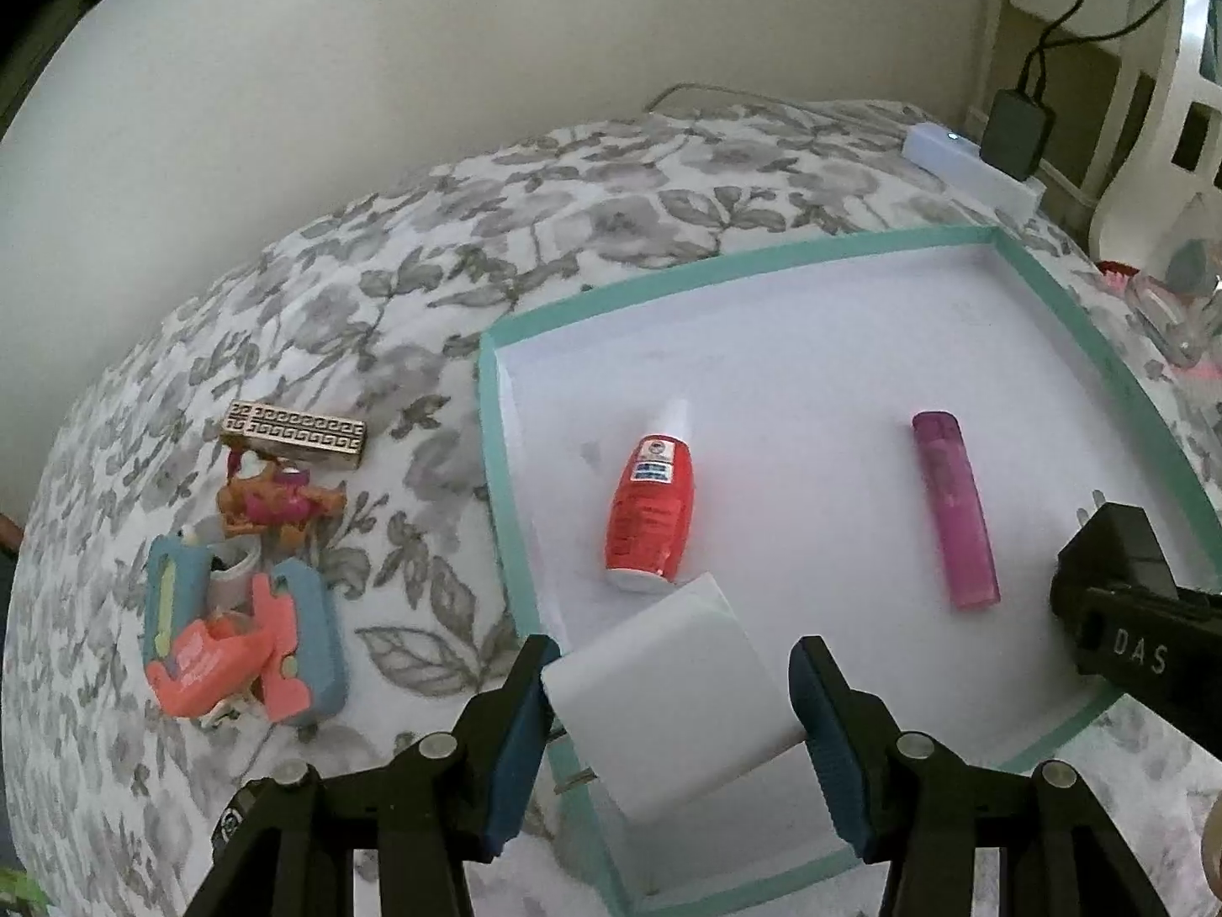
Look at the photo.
Of the pink lighter and the flowered bedspread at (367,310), the camera is closer to the pink lighter.
The real width of the orange-red glue bottle is roughly 2.7 centimetres.
In this image, the depth of the orange-red glue bottle is roughly 17.1 centimetres.
distance from the orange-red glue bottle at (652,504) to the flowered bedspread at (367,310) is roughly 24.8 centimetres
